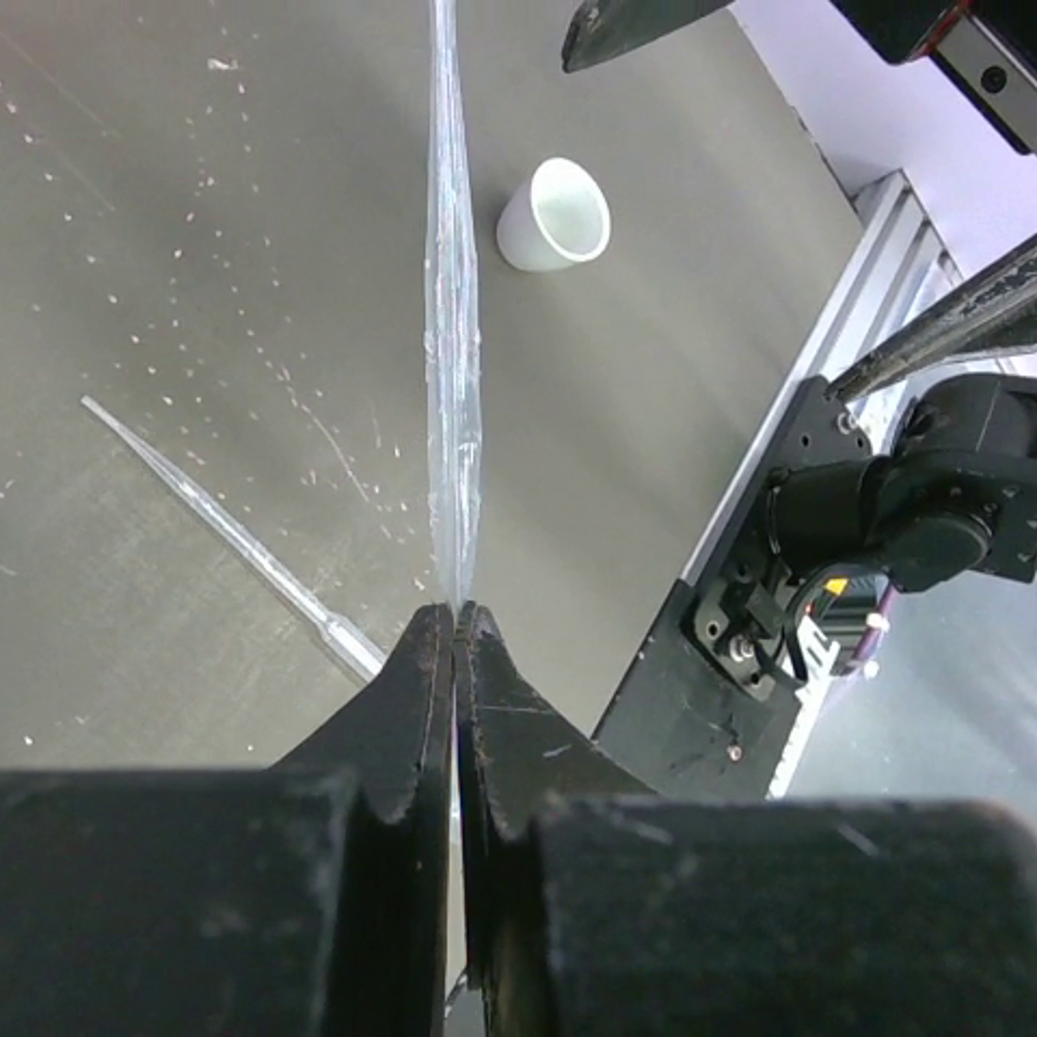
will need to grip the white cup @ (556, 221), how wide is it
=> 5.1 cm
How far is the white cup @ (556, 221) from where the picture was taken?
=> 37.8 cm
